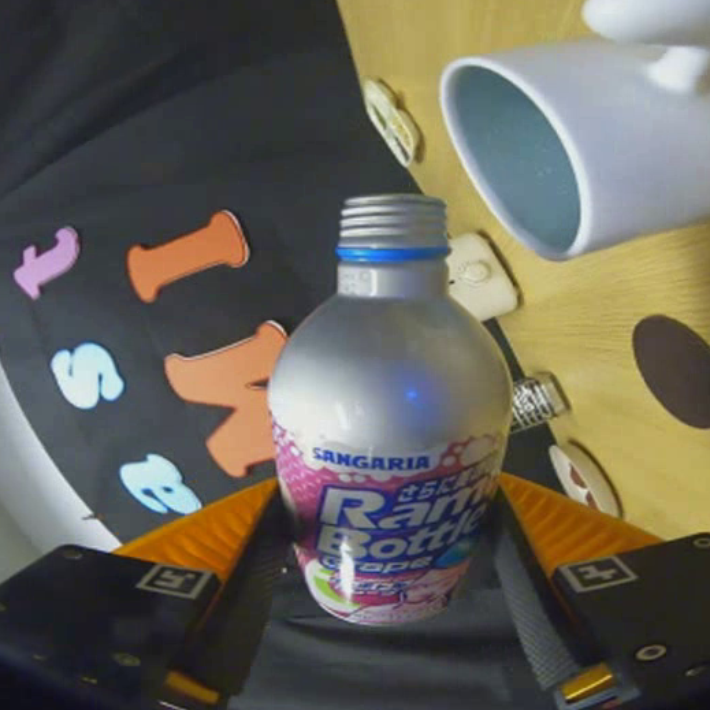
Prompt: Taking depth into account, what's the distance between the white cup at <629, 138> and the dark brown round coaster at <672, 355>? Give it in cm. Format: JSON
Response: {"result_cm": 21.6}

Prompt: How wide do my fingers need to spread to hold the bottle at <387, 382>? Give it in cm. Format: JSON
Response: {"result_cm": 5.9}

